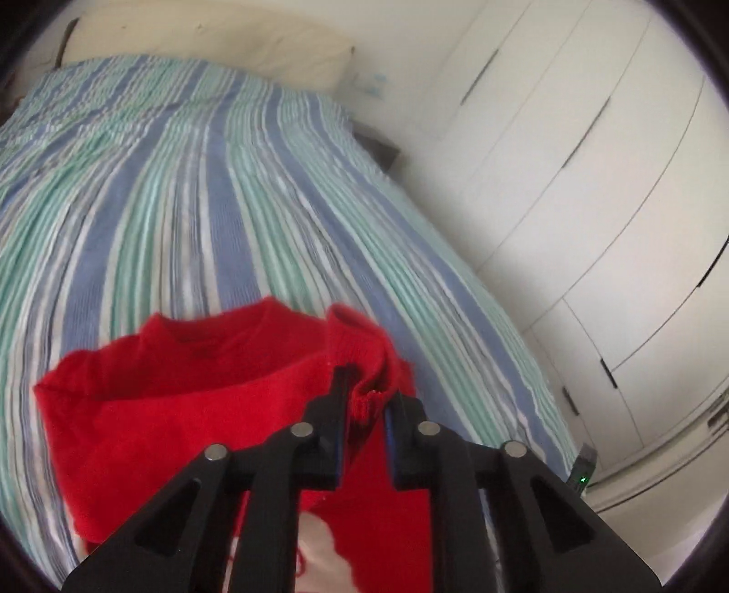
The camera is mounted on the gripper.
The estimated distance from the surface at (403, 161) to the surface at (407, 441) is 1.931 metres.
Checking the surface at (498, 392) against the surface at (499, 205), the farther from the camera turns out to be the surface at (499, 205).
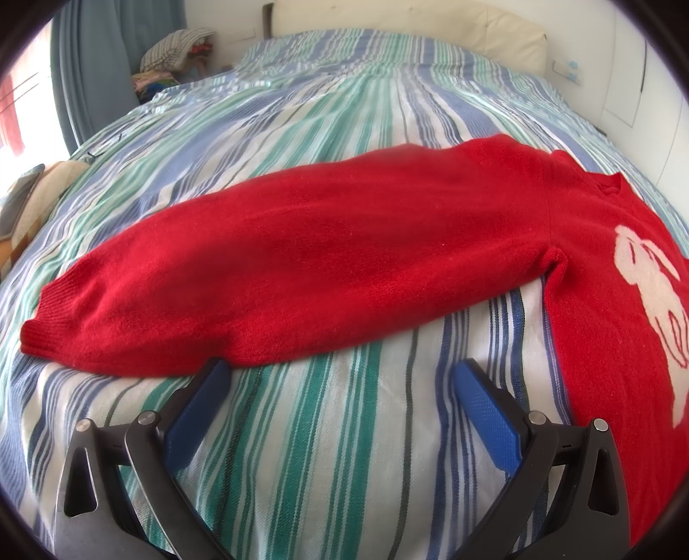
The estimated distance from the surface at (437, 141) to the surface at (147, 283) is 0.235 metres.
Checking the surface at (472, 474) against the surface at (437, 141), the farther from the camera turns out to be the surface at (437, 141).
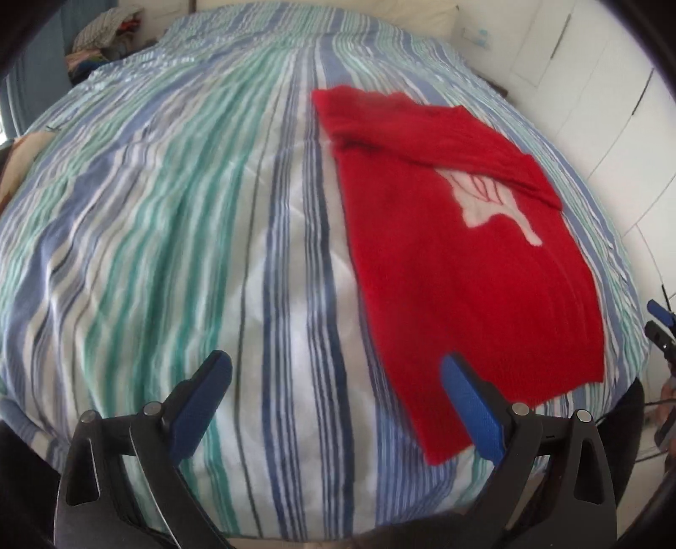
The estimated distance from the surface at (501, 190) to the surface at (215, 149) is 0.329 metres.
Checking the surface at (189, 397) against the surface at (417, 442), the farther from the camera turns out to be the surface at (417, 442).
